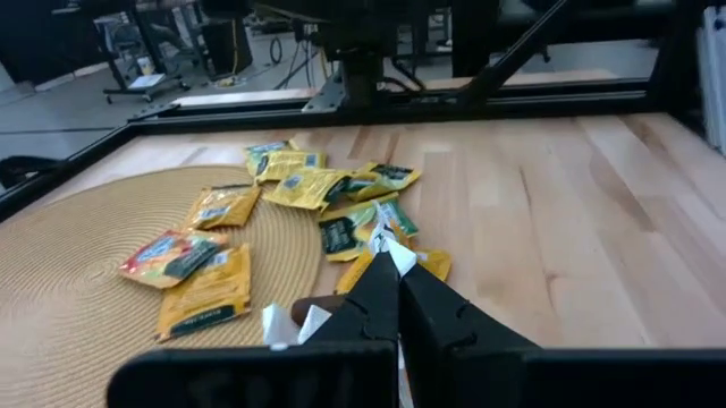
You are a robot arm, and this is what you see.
Any idea how far pixel (57, 312) is from pixel (430, 299)? Measure in m. 0.320
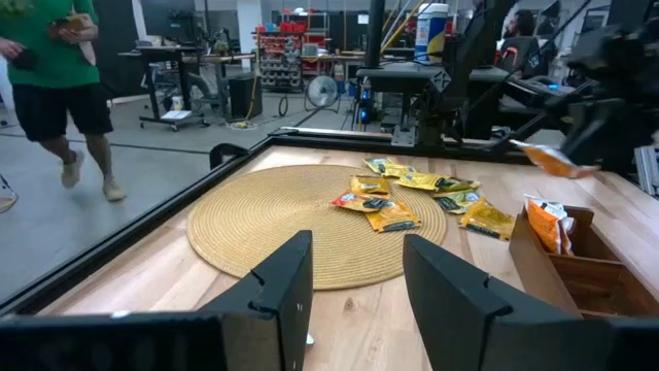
Any idea how far pixel (393, 271) is from pixel (462, 346)? Measure in m. 0.291
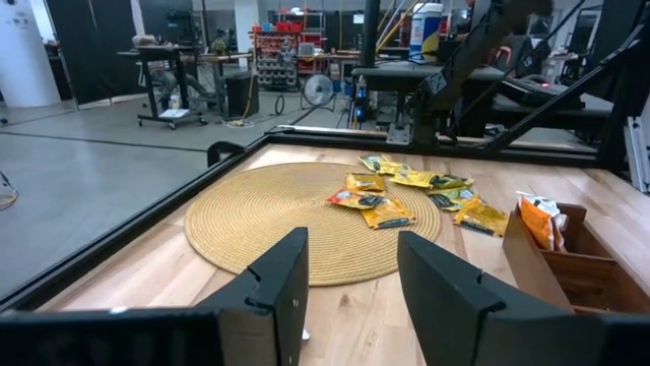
Any idea how far pixel (612, 95) is from pixel (114, 175)? Measure in m. 2.572
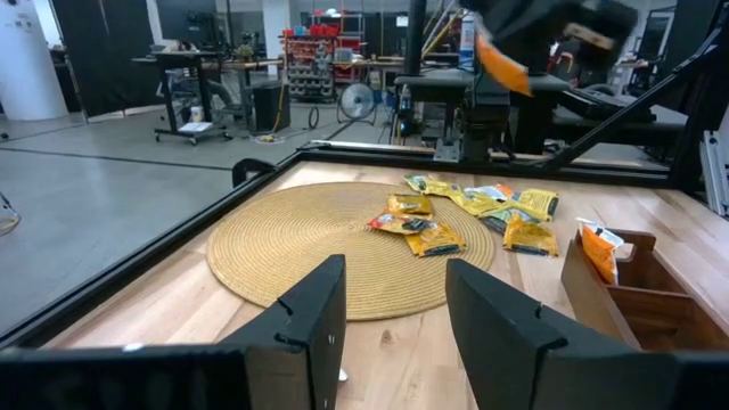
Any idea how far pixel (686, 208) is from pixel (559, 259)? Measure in m. 0.291
